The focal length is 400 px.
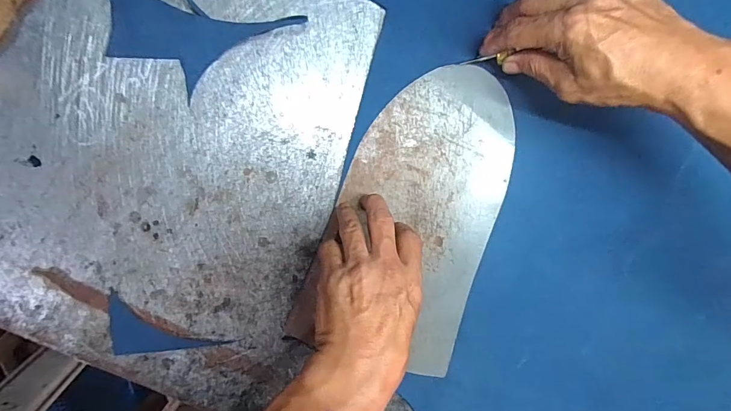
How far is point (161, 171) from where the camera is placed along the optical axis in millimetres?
336

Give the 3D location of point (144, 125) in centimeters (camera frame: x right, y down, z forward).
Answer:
(-18.2, -6.6, 33.0)

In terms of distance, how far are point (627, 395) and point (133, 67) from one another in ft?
1.825

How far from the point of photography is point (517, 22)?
29.9 cm

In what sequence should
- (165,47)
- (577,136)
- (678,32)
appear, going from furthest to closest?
(577,136), (165,47), (678,32)

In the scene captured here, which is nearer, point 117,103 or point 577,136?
point 117,103

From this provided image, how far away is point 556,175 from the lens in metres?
0.378

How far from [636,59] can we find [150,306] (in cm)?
41.0

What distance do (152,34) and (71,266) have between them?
0.659ft

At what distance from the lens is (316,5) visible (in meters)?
0.338

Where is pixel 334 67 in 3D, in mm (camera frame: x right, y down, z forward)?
(-27, -118, 345)

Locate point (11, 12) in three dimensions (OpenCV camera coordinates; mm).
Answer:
(-268, -146, 305)

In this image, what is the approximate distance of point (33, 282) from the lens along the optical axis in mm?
331

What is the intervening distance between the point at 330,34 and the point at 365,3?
4.0 centimetres

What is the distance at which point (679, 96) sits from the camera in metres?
0.251

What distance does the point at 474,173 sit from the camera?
0.370 metres

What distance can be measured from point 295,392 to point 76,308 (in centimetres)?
22.1

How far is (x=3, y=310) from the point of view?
1.071ft

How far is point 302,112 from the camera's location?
0.348 meters

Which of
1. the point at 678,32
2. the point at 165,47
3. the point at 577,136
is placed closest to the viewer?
the point at 678,32

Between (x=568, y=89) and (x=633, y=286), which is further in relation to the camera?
(x=633, y=286)

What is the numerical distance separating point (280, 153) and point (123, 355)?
0.219 meters
